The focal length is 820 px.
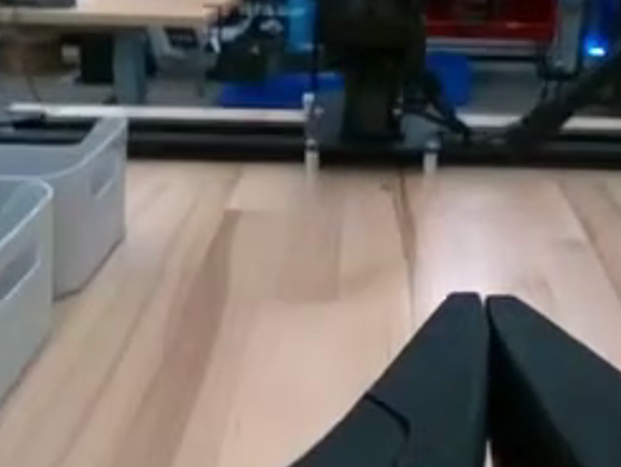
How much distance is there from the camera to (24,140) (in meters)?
0.77

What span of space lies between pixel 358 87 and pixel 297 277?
0.862ft

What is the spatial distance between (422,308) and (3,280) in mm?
234

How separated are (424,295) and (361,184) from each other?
8.20 inches

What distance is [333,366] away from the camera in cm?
44.6

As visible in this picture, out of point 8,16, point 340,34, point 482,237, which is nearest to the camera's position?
point 482,237

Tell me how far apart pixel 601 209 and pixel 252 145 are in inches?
12.56

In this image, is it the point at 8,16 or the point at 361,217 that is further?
the point at 8,16

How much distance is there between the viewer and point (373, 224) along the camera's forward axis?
0.62 meters

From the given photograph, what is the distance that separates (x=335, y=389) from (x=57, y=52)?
351.5 centimetres

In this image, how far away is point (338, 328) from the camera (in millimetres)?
483

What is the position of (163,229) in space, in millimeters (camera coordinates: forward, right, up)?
(624, -105, 4)

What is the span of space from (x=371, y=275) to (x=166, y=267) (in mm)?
137

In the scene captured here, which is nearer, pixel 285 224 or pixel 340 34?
pixel 285 224

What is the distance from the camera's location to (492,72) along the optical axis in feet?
13.21

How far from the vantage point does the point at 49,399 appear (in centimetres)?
42.7

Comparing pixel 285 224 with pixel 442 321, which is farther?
pixel 285 224

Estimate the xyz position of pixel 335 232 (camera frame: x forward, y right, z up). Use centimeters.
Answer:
(61.5, 2.1, 0.1)

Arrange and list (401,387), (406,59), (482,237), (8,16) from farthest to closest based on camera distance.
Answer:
1. (8,16)
2. (406,59)
3. (482,237)
4. (401,387)

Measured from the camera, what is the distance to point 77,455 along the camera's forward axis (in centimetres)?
38.6

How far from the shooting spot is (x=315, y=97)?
87.1cm

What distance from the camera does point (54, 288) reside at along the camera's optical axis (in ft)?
1.68

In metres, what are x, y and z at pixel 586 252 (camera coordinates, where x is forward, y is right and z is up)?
(0.576, 0.201, -0.014)
